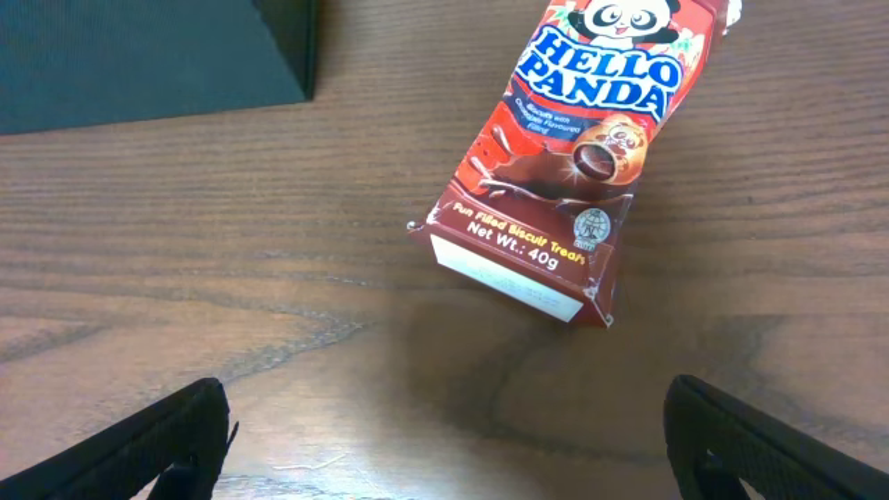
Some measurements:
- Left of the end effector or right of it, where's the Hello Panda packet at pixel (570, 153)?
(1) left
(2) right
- (2) right
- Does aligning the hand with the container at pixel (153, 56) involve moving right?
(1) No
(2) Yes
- (1) No
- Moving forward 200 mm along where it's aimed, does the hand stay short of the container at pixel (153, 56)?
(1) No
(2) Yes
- (1) No
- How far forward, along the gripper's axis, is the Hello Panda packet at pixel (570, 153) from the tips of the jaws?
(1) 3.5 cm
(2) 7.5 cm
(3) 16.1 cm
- (2) 7.5 cm
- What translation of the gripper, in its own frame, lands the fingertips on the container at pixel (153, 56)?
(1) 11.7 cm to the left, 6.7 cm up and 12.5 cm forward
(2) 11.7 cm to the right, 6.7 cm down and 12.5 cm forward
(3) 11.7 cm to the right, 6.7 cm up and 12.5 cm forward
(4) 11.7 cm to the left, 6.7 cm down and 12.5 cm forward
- (1) 11.7 cm to the left, 6.7 cm up and 12.5 cm forward
